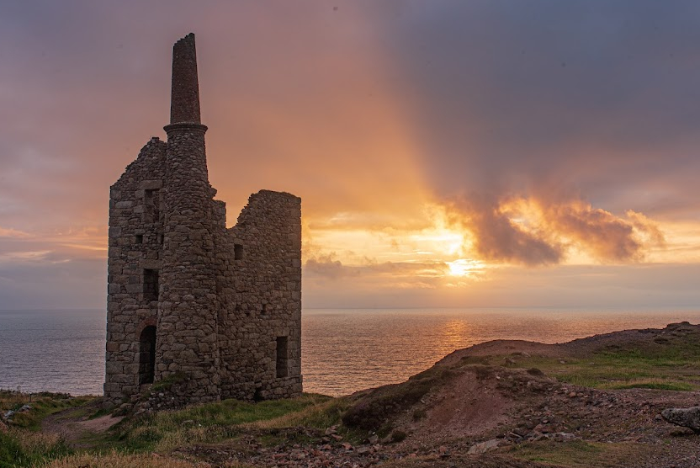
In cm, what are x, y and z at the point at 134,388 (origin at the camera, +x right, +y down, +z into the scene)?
(-821, 587, 2265)

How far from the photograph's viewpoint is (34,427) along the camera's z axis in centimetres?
2153

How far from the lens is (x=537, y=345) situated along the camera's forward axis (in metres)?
29.9

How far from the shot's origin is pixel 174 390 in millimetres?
20511

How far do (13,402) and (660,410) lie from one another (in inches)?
987

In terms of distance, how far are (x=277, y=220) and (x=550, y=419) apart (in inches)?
628

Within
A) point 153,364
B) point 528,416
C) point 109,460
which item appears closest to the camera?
point 109,460

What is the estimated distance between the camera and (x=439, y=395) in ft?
52.8

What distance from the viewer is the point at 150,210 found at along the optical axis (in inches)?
933

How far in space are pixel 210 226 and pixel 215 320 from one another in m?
3.50

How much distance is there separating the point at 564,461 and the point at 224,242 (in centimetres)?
1617

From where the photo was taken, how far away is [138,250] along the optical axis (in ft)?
77.6

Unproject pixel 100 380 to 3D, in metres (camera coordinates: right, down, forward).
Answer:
(-23.63, 13.80, 56.30)

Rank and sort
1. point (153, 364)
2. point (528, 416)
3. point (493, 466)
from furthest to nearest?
point (153, 364) > point (528, 416) > point (493, 466)

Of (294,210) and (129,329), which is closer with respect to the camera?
(129,329)

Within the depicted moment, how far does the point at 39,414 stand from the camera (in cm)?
2409

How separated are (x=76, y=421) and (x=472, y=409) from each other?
15.0 m

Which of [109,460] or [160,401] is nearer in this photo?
[109,460]

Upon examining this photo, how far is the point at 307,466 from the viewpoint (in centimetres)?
1267

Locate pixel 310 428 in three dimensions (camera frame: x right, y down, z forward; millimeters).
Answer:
(-1092, 5283, 16267)

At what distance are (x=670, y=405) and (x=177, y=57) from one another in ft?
67.1

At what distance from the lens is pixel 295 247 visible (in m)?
27.5

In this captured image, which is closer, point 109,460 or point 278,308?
point 109,460
